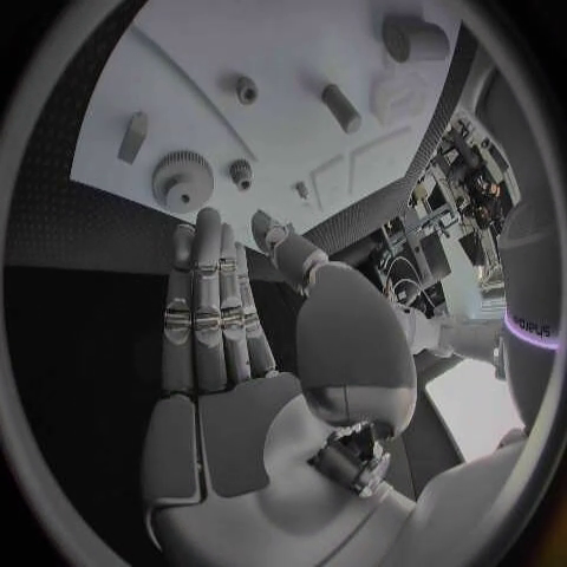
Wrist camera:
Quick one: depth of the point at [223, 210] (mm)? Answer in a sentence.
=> That's 198 mm.
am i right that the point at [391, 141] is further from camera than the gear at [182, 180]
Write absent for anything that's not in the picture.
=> Yes.
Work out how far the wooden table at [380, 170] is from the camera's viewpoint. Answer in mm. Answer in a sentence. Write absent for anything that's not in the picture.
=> absent
